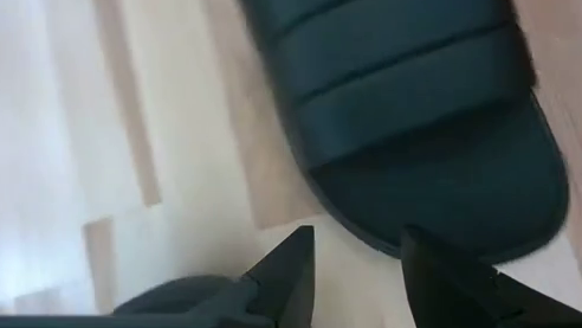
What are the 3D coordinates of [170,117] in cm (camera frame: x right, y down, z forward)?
(-6.3, -2.4, 20.9)

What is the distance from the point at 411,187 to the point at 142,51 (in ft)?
0.529

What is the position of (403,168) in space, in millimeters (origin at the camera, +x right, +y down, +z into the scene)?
(47, 2, 155)

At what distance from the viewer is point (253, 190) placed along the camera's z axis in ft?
0.638

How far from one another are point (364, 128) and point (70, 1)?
196 mm

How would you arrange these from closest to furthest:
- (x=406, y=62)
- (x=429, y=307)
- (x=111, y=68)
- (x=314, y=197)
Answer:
(x=429, y=307), (x=406, y=62), (x=314, y=197), (x=111, y=68)

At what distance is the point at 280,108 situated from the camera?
0.155 metres

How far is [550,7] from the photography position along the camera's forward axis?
173mm

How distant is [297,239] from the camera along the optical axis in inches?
3.65

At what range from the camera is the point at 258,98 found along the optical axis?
0.658 feet

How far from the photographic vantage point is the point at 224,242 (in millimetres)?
193

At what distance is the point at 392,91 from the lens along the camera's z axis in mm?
134

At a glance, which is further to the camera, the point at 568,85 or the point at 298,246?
the point at 568,85

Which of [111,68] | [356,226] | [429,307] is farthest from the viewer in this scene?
[111,68]

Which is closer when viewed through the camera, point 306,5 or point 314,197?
point 306,5

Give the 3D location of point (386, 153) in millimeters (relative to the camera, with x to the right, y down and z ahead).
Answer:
(37, -4, 147)

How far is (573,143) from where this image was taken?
163 millimetres

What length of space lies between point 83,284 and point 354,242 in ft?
0.464

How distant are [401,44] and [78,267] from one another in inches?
7.55

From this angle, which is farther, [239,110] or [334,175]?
[239,110]

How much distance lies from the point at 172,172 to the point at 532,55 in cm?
18.7

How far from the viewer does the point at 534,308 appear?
57 millimetres

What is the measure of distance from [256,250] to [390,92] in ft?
0.333
